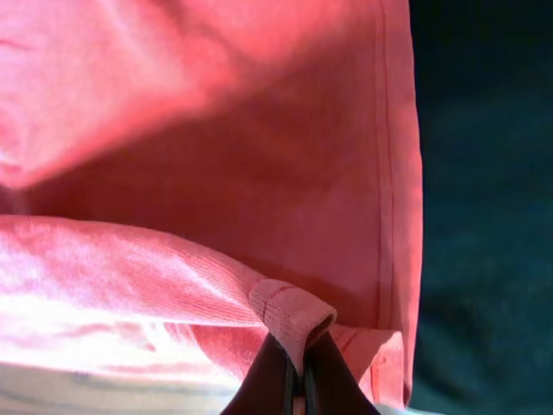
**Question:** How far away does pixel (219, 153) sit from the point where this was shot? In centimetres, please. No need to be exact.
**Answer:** It's 19 cm away.

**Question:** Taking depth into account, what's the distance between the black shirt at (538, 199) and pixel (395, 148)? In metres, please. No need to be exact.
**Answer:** Best guess: 0.06 m.

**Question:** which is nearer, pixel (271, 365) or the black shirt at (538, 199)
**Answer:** Pixel (271, 365) is nearer.

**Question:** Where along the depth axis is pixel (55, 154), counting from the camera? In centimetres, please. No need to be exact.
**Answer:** Depth: 21 cm.

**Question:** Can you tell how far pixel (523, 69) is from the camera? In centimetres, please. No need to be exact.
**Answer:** 14 cm or so.

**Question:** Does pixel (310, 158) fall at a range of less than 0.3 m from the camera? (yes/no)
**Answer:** yes

